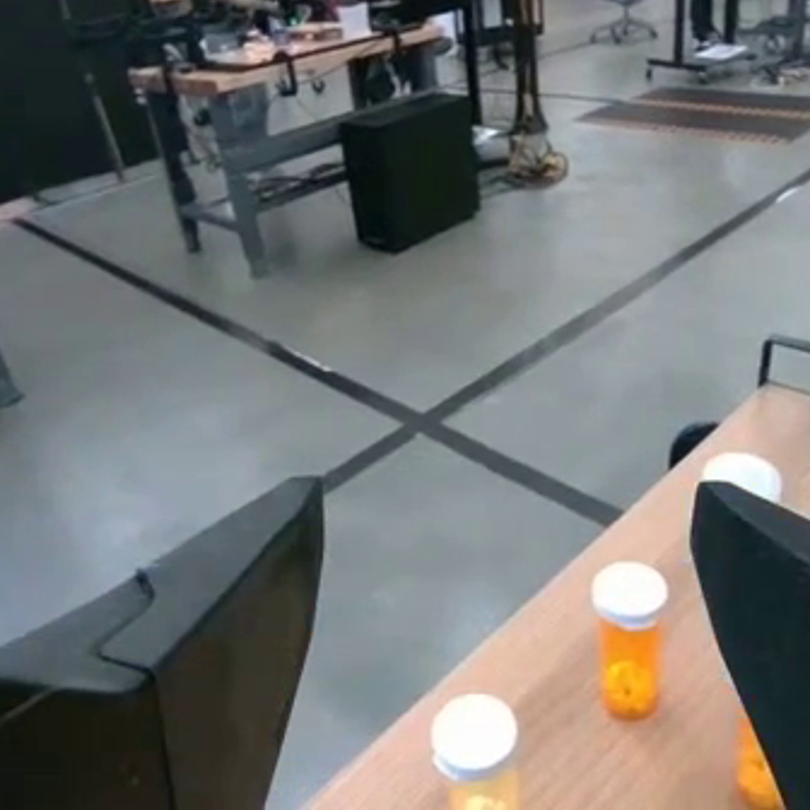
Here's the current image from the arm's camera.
in this photo, which way does the white cap at (473, 724) have to slide to end up at the yellow bottle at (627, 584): right or left?
right
Answer up or down. In the frame, which way is the white cap at (473, 724) from the yellow bottle?
down
If the gripper were moved 8.3 centimeters forward, would its fingertips pass beyond the yellow bottle?
no
